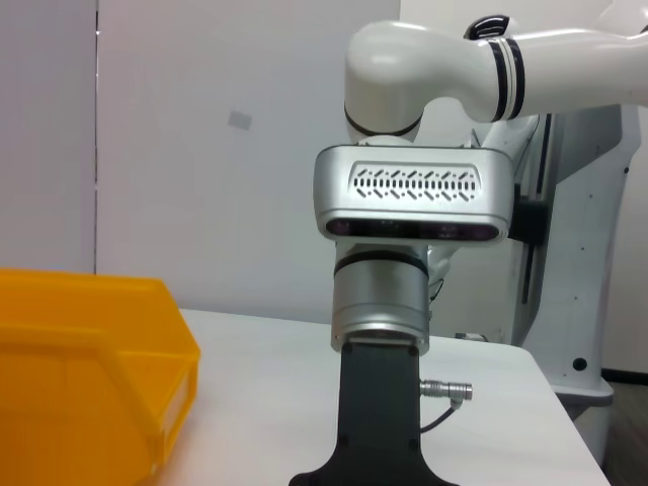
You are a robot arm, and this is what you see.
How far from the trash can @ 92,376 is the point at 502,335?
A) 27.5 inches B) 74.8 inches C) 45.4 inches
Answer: B) 74.8 inches
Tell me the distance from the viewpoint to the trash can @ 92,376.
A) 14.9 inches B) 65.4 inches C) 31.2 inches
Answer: A) 14.9 inches
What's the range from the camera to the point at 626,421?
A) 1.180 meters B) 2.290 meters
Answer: B) 2.290 meters
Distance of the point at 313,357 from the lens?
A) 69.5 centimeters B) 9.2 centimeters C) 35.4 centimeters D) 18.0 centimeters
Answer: A) 69.5 centimeters
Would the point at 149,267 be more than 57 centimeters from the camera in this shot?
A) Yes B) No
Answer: A) Yes
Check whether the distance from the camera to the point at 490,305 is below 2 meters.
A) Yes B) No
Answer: B) No
